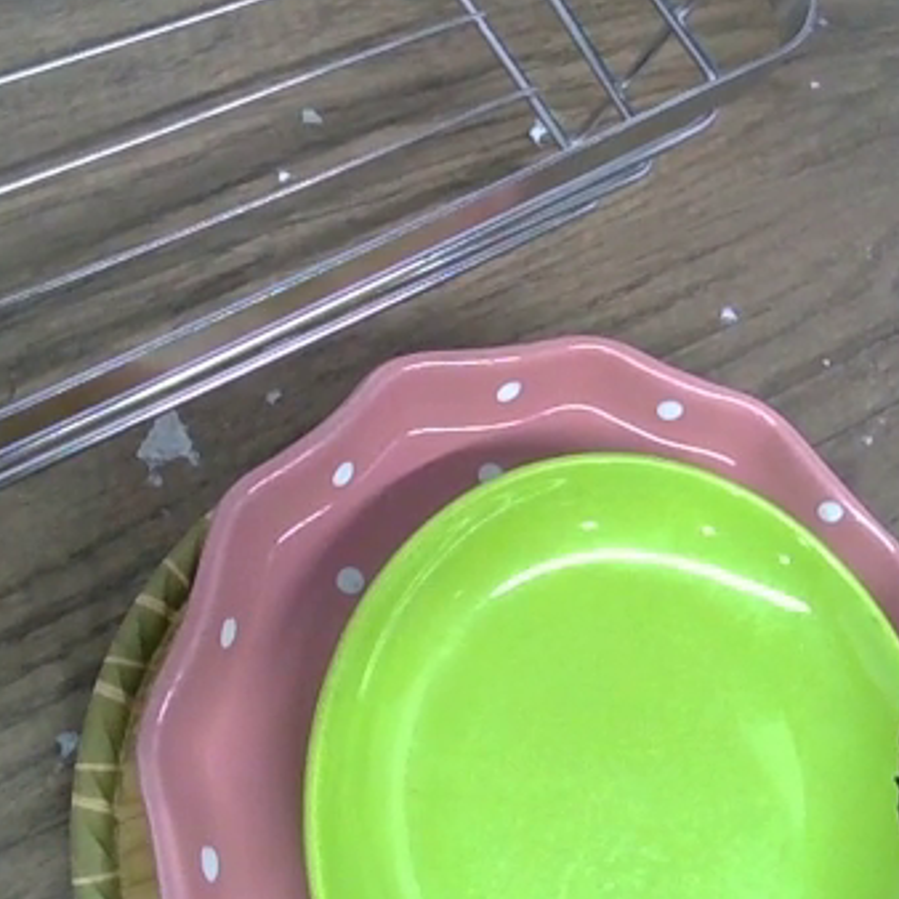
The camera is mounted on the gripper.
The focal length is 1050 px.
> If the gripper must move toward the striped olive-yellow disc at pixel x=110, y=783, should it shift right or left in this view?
Left
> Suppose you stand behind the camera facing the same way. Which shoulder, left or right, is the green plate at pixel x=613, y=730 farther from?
Left
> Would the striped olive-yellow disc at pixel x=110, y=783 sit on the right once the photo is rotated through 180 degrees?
Yes
